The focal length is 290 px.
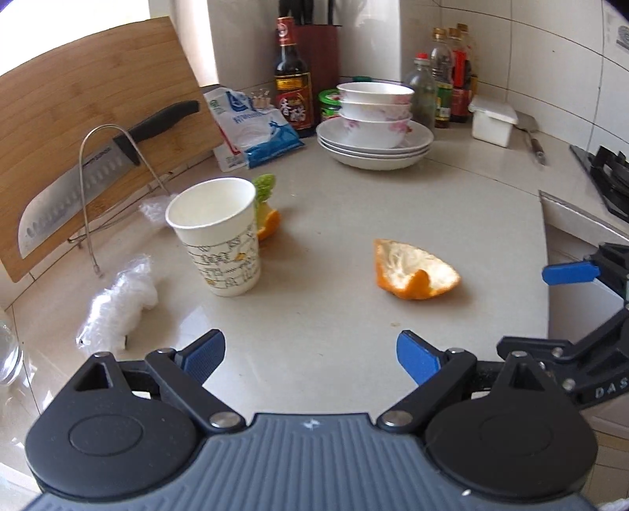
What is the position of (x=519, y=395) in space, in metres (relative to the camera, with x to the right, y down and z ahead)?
(0.055, 0.035, 0.057)

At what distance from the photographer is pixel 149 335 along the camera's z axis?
0.712 feet

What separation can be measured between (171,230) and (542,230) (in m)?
0.468

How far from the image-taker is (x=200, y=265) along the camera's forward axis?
21.9 centimetres

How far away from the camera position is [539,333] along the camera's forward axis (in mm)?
189

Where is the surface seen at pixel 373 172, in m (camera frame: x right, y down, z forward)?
(0.089, -0.132, 0.399)

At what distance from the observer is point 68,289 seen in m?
0.264

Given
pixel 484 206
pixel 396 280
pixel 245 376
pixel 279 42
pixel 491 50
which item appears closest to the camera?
pixel 245 376

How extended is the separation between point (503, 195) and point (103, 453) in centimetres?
46.7

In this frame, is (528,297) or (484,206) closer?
(528,297)

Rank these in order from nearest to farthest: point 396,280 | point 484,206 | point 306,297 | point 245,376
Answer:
point 245,376
point 396,280
point 306,297
point 484,206

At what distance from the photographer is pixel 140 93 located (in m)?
0.290

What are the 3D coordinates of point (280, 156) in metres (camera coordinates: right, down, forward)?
(-0.051, -0.181, 0.464)

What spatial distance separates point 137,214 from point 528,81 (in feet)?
3.498

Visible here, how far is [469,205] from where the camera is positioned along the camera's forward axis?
0.329 meters

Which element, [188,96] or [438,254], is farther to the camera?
[188,96]

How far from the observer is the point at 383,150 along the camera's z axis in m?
0.349

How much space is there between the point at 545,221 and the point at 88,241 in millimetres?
677

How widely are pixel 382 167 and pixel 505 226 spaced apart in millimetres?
181

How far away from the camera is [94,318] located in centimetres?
17.9

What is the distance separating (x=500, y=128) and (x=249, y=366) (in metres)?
0.628

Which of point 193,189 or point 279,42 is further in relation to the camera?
point 279,42

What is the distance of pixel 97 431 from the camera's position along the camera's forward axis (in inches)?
1.81
